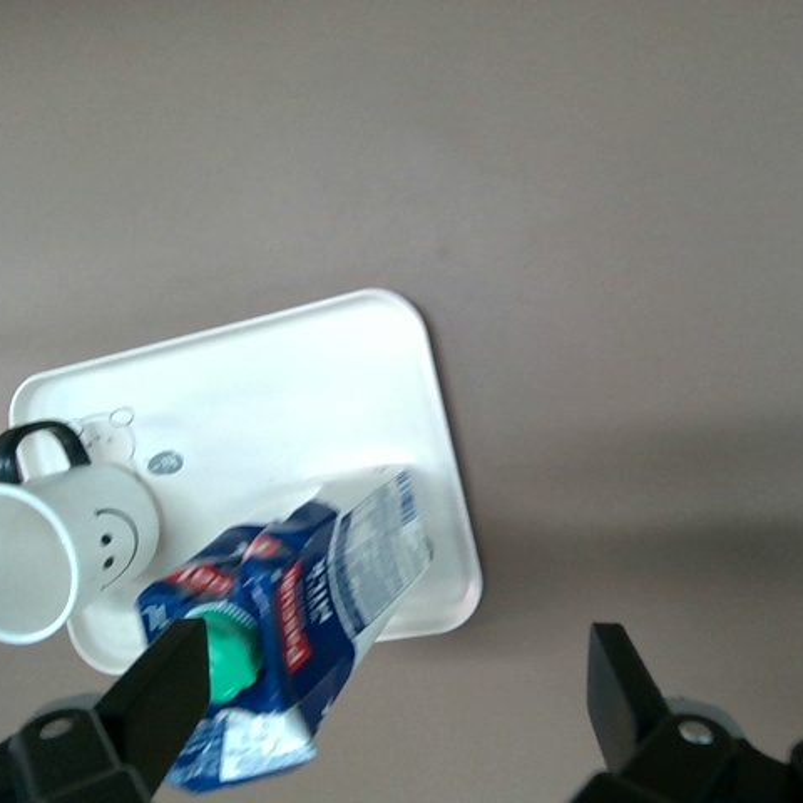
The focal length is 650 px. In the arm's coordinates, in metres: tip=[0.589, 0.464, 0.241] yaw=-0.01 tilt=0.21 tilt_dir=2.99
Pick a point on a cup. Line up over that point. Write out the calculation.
Cup: at (35, 554)
Going straight down, the gripper lands at: (508, 466)
Offset right in the image ≈ -0.318 m
Offset up in the image ≈ -0.061 m
Image right, in the arm's axes = (cos(yaw), sin(yaw)) = (cos(-0.01), sin(-0.01)) = (1.000, -0.010)
Image up, in the arm's axes = (-sin(yaw), cos(yaw)) = (0.010, 1.000)
Move = offset right × image right + offset up × image up = -0.318 × (1.000, -0.010) + (-0.061) × (0.010, 1.000) = (-0.319, -0.058) m
Goal = tip + move = (0.589, 0.464) + (-0.319, -0.058) = (0.270, 0.406) m
Distance to move = √((-0.319)² + (-0.058)²) = 0.324 m
Lined up before the move (within 0.02 m)? 0.324 ≥ 0.02, so no
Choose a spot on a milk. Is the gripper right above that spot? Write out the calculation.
Milk: at (301, 619)
Going straight down, the gripper lands at: (508, 466)
Offset right in the image ≈ -0.067 m
Offset up in the image ≈ -0.035 m
Image right, in the arm's axes = (cos(yaw), sin(yaw)) = (cos(-0.01), sin(-0.01)) = (1.000, -0.010)
Image up, in the arm's axes = (-sin(yaw), cos(yaw)) = (0.010, 1.000)
Move = offset right × image right + offset up × image up = -0.067 × (1.000, -0.010) + (-0.035) × (0.010, 1.000) = (-0.067, -0.034) m
Goal = tip + move = (0.589, 0.464) + (-0.067, -0.034) = (0.522, 0.430) m
Distance to move = √((-0.067)² + (-0.034)²) = 0.075 m
Lined up (within 0.02 m)? 0.075 ≥ 0.02, so no
